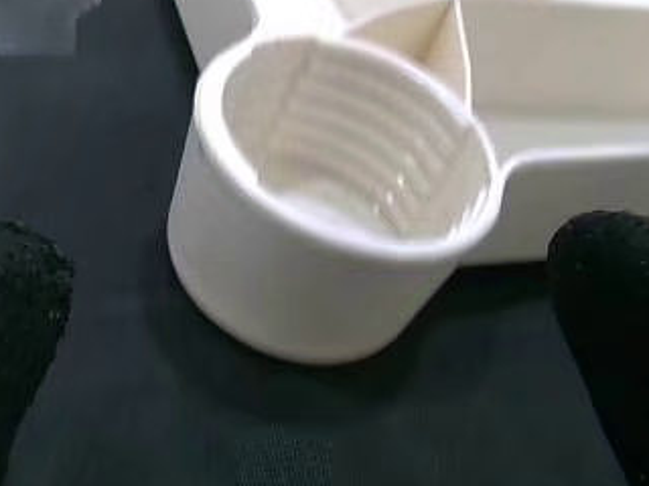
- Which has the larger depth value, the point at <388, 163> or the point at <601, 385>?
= point at <388, 163>
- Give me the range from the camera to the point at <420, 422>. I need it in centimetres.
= 18.1
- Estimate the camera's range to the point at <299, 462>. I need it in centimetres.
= 16.4
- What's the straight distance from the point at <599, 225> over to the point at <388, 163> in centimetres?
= 8.8
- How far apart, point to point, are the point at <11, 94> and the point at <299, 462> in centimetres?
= 11.5
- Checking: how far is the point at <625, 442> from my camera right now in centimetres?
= 8.9
